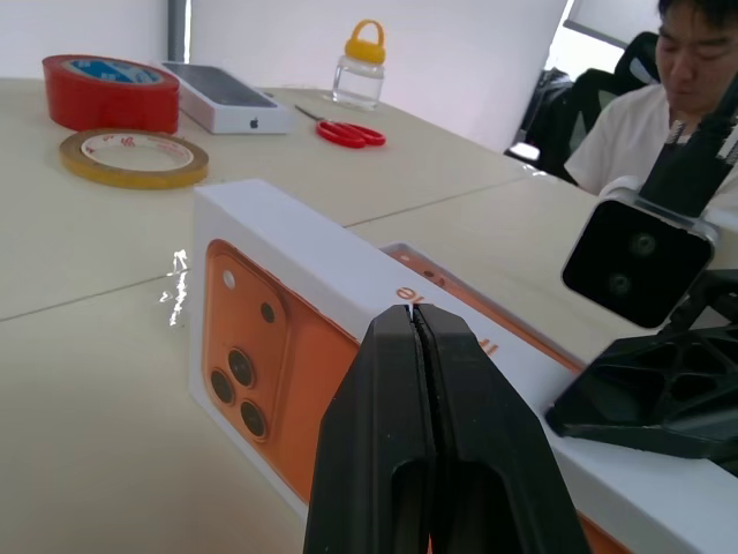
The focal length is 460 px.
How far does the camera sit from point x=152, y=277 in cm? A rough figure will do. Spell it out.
twenty-five centimetres
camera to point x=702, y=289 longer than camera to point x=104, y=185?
no
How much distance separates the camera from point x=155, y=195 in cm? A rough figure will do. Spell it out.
thirty-four centimetres
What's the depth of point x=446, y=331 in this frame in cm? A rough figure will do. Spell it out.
eight centimetres
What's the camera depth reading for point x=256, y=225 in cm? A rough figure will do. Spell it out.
fourteen centimetres
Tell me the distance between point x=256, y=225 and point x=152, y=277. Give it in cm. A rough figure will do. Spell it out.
fourteen centimetres
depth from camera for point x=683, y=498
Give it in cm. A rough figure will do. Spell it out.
nine centimetres
